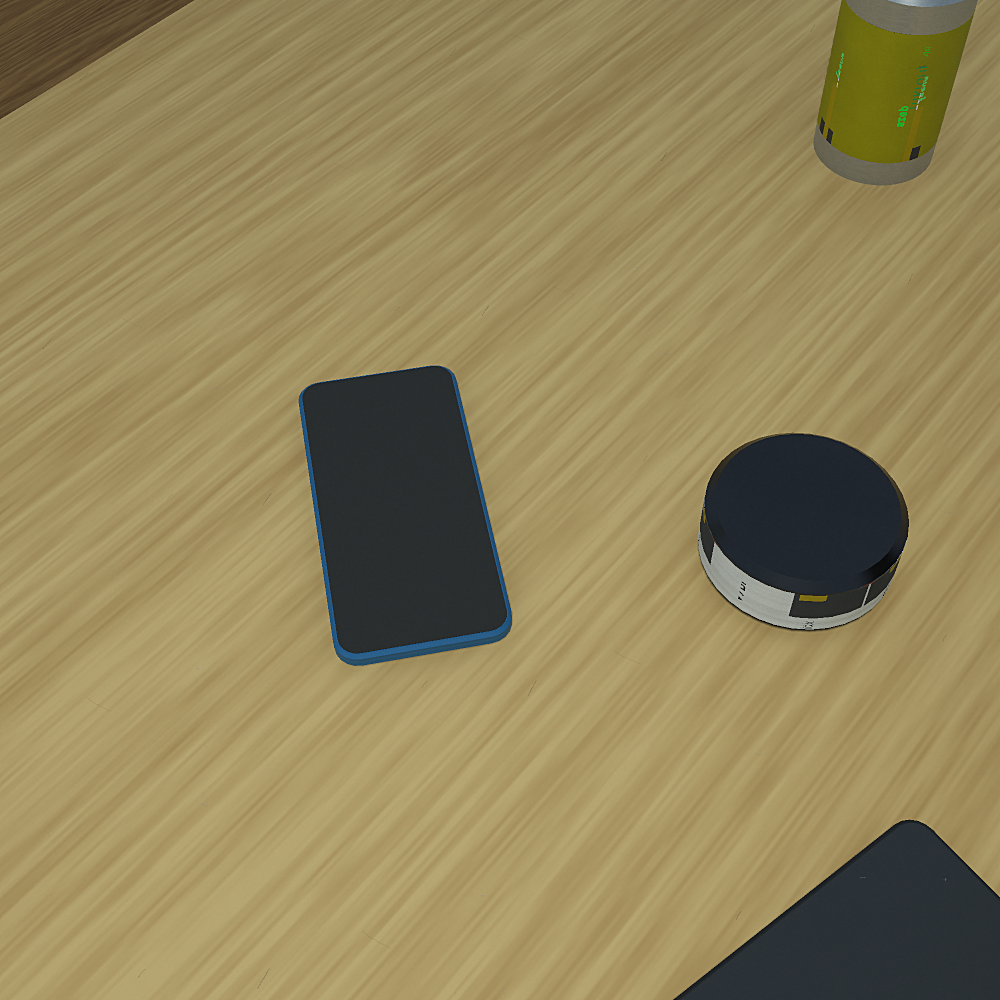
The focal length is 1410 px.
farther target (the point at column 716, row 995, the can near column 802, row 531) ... The can near column 802, row 531.
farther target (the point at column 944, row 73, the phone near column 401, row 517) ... The point at column 944, row 73.
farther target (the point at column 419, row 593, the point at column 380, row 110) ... The point at column 380, row 110.
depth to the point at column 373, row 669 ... 58.4 cm.
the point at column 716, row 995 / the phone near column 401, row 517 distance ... 24.1 cm.
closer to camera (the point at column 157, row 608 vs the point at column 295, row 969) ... The point at column 295, row 969.
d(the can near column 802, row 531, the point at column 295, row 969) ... 26.2 cm.
